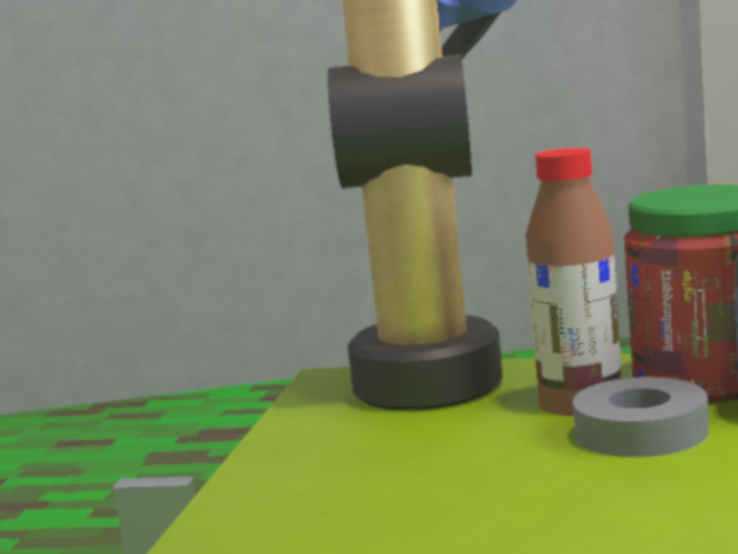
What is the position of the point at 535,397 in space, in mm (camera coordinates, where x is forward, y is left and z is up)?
(724, -96, -69)

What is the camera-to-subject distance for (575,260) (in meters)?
0.67

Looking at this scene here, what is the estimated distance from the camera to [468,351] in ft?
2.36

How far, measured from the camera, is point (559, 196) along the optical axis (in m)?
0.67

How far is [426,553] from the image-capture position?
1.777 feet

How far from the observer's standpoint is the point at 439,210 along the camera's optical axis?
0.72 meters

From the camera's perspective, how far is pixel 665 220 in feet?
2.19

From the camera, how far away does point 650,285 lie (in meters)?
0.68

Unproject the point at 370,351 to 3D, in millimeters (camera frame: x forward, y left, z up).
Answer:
(731, -1, -43)

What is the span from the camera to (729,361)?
0.67 meters

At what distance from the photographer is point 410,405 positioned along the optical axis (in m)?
0.72

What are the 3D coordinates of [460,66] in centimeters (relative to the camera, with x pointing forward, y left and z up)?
(70.4, -5.1, 11.7)
